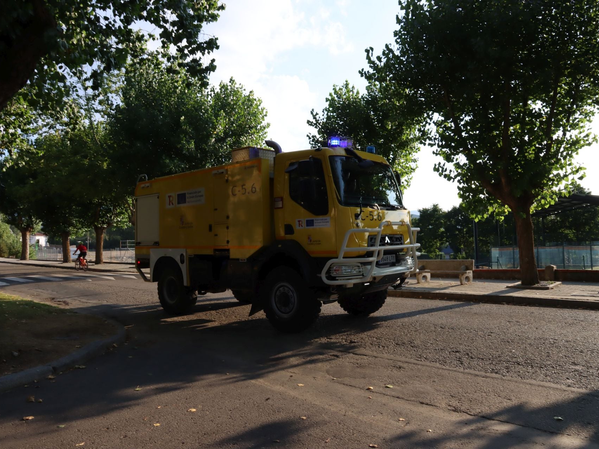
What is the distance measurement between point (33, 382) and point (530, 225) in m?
13.4

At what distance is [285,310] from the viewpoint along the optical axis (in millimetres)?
7753

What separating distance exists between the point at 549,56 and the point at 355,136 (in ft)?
31.3

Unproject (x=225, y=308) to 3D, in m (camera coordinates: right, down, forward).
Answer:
(-1.75, 2.00, 11.20)

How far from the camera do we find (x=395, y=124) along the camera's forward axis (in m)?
19.8

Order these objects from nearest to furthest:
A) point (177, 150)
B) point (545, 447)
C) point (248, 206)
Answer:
point (545, 447), point (248, 206), point (177, 150)

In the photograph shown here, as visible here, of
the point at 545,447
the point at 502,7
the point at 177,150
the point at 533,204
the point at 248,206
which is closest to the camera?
the point at 545,447

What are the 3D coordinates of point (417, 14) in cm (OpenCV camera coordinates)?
(350, -624, 1382)

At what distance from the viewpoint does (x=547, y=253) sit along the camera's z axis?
2140cm

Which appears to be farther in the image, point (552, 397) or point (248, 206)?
point (248, 206)

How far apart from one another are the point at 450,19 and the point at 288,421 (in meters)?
12.5

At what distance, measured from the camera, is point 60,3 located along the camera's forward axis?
20.7 feet

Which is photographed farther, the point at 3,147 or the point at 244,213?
the point at 3,147

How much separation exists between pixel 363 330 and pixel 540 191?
29.9ft

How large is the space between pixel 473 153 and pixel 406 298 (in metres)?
4.82

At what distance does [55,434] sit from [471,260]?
14.2 meters

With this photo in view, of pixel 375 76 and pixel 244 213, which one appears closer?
pixel 244 213

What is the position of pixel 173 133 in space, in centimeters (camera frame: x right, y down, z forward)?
(-586, -423, 2190)

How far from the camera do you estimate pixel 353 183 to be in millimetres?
7717

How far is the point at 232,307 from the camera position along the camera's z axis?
11225 millimetres

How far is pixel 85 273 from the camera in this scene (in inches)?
1039

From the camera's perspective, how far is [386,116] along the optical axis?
20.5 meters

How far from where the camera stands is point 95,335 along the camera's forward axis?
25.0 feet
